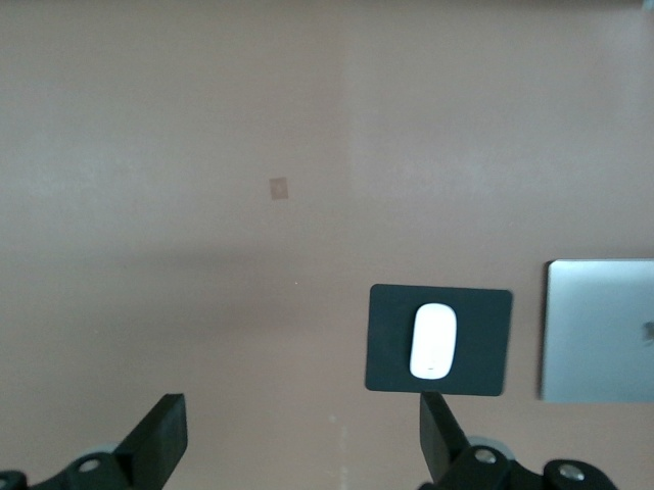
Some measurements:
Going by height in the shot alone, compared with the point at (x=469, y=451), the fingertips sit higher.
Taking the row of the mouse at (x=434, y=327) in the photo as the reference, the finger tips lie below it.
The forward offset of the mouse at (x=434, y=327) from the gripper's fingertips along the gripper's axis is 39.2 centimeters.
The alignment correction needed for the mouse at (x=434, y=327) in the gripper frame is 15.8 centimeters to the right and 8.3 centimeters down.
